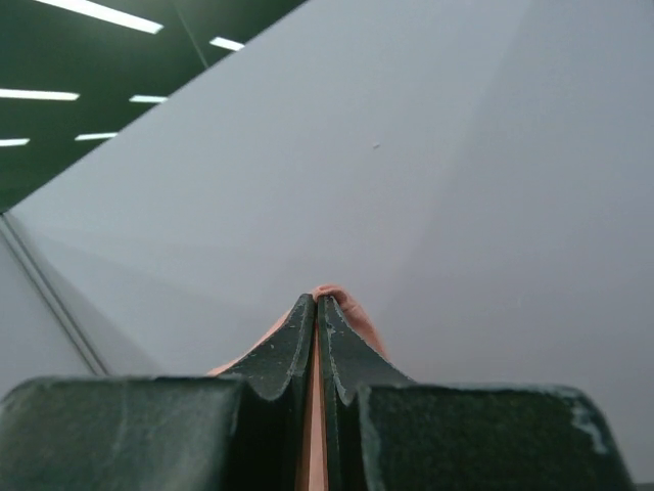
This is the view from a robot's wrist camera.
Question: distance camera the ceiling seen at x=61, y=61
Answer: 203.3 centimeters

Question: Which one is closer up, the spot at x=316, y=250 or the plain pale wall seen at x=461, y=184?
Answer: the plain pale wall seen at x=461, y=184

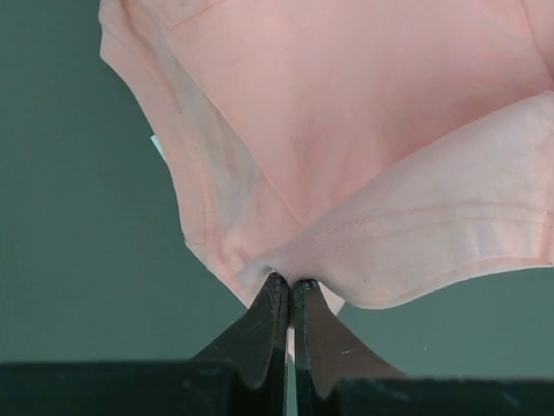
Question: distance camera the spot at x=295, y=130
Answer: 30.8 centimeters

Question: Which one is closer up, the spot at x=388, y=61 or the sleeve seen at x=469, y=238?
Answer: the sleeve seen at x=469, y=238

